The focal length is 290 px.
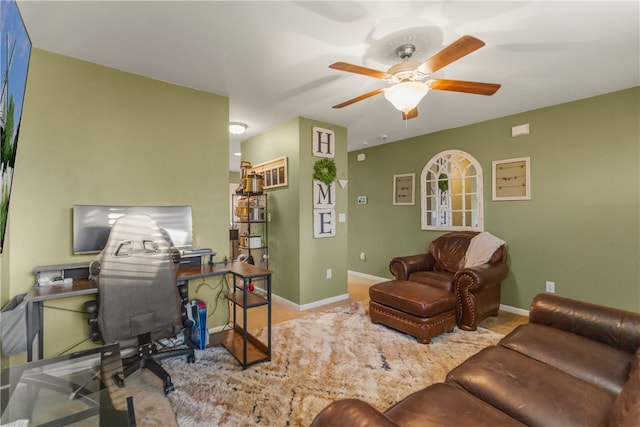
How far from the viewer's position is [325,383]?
2.07 meters

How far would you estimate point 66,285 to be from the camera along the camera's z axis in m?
2.05

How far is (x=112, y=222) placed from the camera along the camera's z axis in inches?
93.8

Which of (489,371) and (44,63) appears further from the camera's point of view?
(44,63)

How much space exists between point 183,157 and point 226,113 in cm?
67

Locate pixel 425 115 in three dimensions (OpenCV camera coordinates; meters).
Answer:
(1.34, -1.24, 3.62)

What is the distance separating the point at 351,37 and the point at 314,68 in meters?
0.49

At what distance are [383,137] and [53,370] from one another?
447cm

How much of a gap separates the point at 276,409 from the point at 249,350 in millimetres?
783

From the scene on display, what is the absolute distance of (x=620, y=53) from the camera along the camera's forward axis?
223 centimetres

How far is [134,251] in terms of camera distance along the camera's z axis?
6.26ft

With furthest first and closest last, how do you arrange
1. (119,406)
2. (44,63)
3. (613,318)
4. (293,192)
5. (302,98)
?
1. (293,192)
2. (302,98)
3. (44,63)
4. (613,318)
5. (119,406)

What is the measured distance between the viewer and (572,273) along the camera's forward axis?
3.20m

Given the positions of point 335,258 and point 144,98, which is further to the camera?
point 335,258

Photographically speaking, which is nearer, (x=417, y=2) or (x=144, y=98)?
(x=417, y=2)

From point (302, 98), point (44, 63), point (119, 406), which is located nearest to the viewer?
point (119, 406)

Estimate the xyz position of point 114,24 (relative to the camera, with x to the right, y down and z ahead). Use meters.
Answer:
(-1.35, -1.25, 1.88)

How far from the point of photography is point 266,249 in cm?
426

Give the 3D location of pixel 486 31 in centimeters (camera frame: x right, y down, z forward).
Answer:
(114, -125, 196)

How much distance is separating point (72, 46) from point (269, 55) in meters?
1.45

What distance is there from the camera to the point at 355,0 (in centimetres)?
168

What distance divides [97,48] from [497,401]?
3.31 meters

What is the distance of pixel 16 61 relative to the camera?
1.46 metres
